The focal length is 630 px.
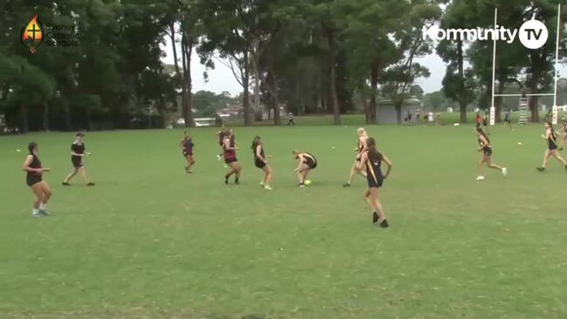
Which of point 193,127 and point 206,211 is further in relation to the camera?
point 193,127

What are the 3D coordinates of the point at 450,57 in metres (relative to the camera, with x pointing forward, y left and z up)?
(71.50, -19.01, 11.64)

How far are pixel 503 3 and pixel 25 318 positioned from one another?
62085mm

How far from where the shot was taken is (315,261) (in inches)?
333

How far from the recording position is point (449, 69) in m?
71.5

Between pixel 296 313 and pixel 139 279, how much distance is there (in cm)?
236

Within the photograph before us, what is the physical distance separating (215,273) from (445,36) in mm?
59883

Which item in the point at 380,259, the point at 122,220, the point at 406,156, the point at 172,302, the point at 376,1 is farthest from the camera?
the point at 376,1

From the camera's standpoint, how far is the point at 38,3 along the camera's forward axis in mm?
48969

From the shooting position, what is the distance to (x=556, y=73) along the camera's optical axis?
181 ft

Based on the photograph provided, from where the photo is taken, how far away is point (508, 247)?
29.8 feet

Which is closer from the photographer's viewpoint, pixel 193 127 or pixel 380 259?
pixel 380 259

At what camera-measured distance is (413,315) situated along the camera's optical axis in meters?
6.20

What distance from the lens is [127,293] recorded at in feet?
23.4

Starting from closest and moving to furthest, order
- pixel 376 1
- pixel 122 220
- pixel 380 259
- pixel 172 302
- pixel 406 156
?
pixel 172 302
pixel 380 259
pixel 122 220
pixel 406 156
pixel 376 1

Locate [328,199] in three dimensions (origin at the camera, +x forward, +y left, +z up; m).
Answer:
(14.70, -1.06, -0.94)

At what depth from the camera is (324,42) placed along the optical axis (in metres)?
72.9

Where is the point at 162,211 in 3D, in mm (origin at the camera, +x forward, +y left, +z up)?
(13336, 2580, -1095)

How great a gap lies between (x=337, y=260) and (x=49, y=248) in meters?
4.44

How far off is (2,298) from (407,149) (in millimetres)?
26024

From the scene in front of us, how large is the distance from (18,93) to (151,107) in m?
22.2

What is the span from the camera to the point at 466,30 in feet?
199

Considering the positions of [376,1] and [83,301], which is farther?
[376,1]
